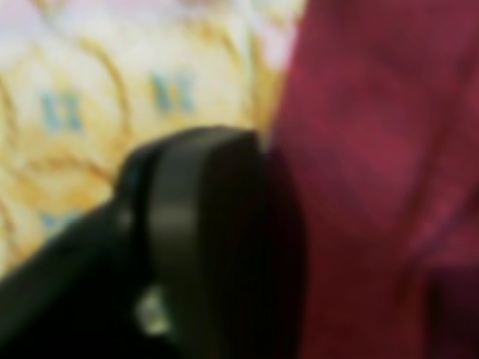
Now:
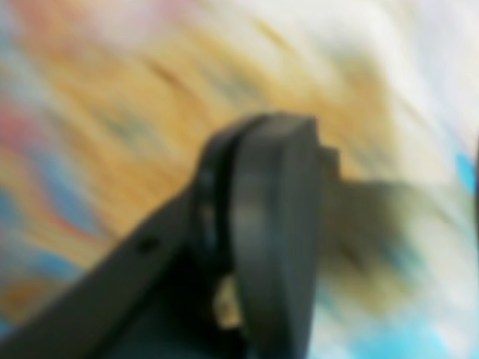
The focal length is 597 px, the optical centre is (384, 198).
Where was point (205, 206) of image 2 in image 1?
on the gripper
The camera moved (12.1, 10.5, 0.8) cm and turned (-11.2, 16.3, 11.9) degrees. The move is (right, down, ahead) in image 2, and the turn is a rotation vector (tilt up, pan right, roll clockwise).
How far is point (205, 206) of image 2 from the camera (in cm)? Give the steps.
In image 1: it moves with the camera, so can't triangulate
Depth ≈ 8.6 cm
